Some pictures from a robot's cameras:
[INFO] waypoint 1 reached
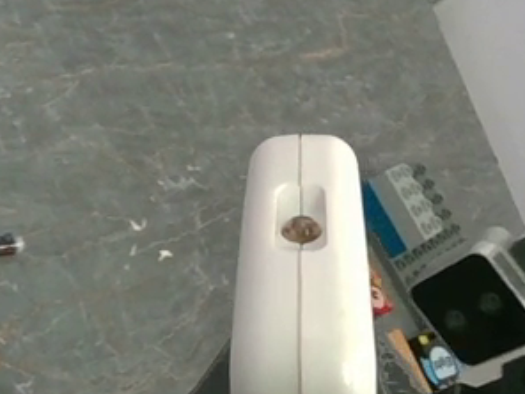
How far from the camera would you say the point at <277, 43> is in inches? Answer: Around 26.5 inches
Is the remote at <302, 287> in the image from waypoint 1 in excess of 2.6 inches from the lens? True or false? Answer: True
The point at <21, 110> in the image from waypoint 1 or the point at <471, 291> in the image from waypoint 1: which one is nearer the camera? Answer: The point at <471, 291> in the image from waypoint 1
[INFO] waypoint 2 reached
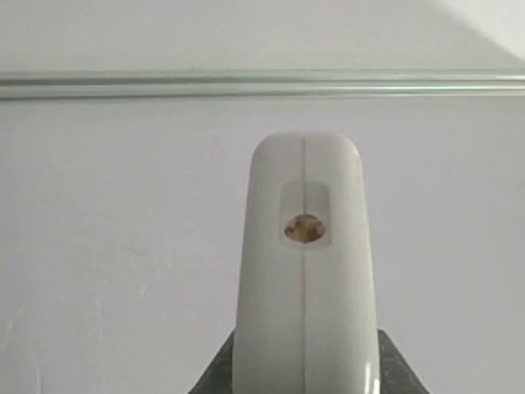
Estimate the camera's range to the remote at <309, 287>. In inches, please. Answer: Around 3.7 inches
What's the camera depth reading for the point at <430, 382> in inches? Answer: Around 36.5 inches
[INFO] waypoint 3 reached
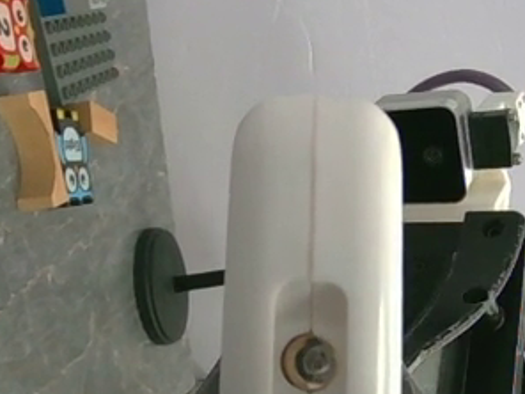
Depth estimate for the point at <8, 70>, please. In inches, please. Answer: Around 19.9 inches
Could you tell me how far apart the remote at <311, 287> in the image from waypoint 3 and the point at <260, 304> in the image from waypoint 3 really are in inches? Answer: Around 0.2 inches
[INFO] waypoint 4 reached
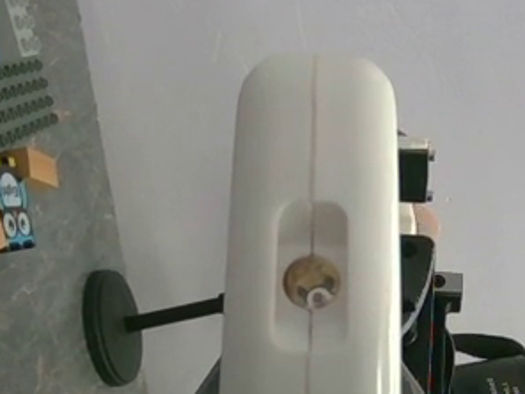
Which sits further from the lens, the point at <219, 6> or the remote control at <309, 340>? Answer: The point at <219, 6>
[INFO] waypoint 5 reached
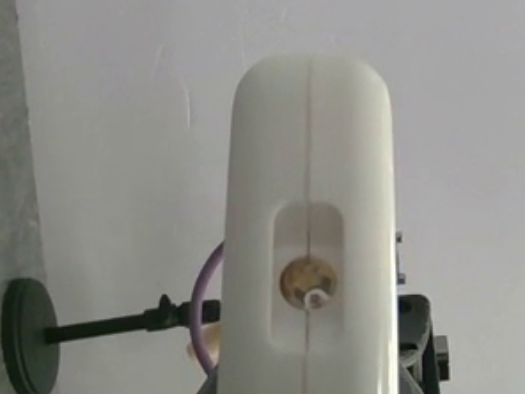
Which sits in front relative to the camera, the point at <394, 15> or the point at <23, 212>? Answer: The point at <23, 212>
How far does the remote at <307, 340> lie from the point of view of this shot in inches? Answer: Around 2.6 inches
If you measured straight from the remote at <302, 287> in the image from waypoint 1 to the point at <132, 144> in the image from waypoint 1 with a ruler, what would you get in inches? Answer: Around 16.7 inches
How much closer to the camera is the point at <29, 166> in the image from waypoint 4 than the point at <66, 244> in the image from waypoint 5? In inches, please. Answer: 11.2 inches
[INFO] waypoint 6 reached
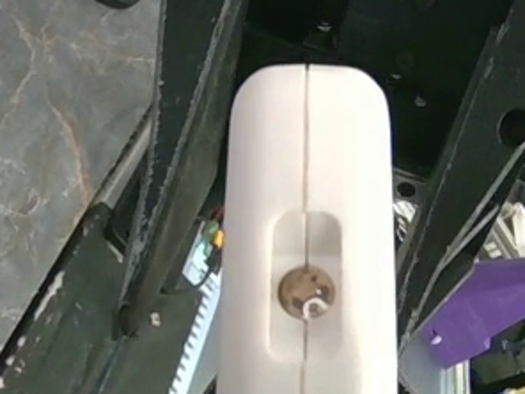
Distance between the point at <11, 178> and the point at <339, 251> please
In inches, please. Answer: Around 18.3 inches
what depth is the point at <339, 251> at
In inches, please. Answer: Around 2.7 inches
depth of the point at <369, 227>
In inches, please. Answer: Around 2.8 inches
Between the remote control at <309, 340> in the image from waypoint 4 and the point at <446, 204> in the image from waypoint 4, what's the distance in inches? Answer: Around 32.7 inches
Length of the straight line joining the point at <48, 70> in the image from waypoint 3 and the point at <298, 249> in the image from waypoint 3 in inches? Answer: Around 21.3 inches
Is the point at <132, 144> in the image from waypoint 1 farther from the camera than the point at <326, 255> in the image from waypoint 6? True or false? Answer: True
